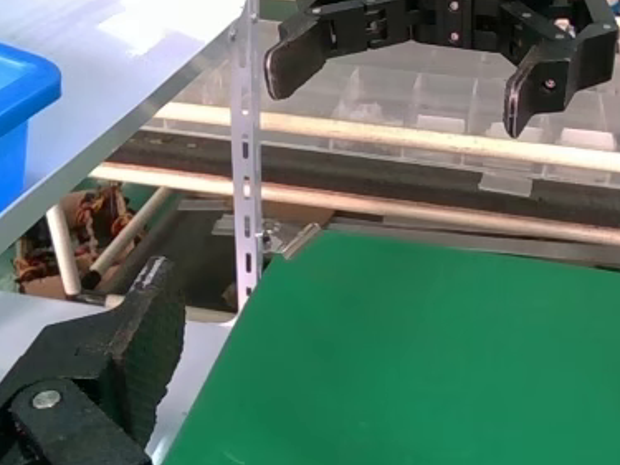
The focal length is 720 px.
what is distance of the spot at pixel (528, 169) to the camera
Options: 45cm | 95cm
95cm
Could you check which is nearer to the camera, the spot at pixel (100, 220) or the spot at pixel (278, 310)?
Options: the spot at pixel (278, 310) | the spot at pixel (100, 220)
the spot at pixel (278, 310)
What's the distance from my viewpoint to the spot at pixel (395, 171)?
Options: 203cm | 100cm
100cm
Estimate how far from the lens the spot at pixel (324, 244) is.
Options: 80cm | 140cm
80cm
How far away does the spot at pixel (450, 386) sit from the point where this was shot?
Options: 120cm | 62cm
62cm
